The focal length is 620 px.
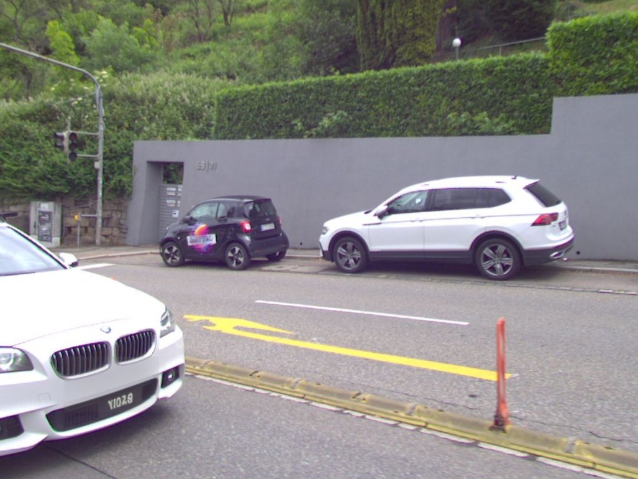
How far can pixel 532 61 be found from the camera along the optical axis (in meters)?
13.5

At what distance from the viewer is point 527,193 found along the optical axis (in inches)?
414

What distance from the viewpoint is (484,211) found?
10699mm

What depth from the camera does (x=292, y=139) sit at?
1680cm

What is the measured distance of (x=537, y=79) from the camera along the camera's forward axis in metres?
13.5

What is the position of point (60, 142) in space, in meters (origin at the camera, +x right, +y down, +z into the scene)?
(-8.39, -3.03, 19.38)

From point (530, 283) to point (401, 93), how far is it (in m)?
6.46

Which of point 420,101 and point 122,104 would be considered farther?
point 122,104

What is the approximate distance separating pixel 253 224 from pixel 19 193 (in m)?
10.2

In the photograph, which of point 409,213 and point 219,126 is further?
point 219,126

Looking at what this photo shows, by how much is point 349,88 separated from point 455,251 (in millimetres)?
6478

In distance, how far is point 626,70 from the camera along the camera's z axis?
12467mm

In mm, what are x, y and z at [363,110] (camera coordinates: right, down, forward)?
(1120, -3162, 15615)

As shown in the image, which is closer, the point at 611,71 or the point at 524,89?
the point at 611,71

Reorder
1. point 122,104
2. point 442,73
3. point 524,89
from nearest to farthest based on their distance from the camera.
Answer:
point 524,89
point 442,73
point 122,104

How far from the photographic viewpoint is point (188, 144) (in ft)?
59.2

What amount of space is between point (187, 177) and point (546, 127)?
9.88 m

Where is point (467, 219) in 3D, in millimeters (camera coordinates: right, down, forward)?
(2515, -340, 10802)

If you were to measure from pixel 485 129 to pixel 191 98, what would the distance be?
11.7 metres

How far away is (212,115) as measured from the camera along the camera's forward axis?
20.9m

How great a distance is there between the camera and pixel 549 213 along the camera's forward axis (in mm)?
10272

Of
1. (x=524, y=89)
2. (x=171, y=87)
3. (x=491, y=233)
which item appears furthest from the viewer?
(x=171, y=87)

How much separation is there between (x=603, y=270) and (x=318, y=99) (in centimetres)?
828
